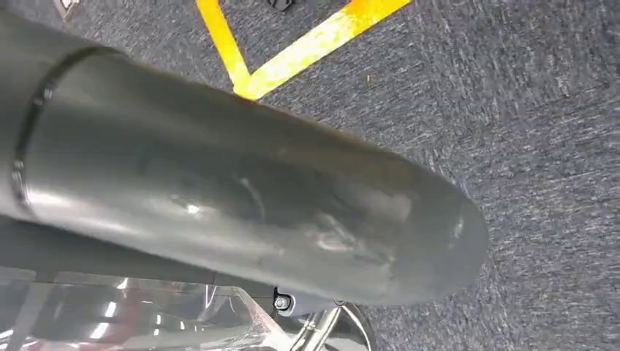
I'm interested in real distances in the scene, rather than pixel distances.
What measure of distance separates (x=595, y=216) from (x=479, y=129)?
0.252m

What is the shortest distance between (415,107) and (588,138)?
0.980 feet

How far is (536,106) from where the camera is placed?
1.855 feet

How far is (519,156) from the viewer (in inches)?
23.47

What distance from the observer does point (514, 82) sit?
0.571 metres

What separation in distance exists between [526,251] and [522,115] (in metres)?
0.272

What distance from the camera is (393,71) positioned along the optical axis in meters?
0.661

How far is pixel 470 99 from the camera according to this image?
2.001ft

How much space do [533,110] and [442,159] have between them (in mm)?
178

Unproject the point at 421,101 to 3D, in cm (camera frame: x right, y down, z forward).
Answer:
(22.8, -15.8, 65.1)

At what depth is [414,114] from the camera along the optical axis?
26.16 inches

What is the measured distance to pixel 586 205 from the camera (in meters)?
0.569

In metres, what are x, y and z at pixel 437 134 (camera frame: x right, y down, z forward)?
(0.262, -0.089, 0.653)

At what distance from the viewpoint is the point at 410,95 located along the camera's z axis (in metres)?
0.659

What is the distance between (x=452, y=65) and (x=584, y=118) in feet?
0.787

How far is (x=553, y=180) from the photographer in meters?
0.582

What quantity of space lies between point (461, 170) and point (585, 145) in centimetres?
20.2

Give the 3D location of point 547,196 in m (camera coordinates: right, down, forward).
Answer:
(0.448, 0.035, 0.592)
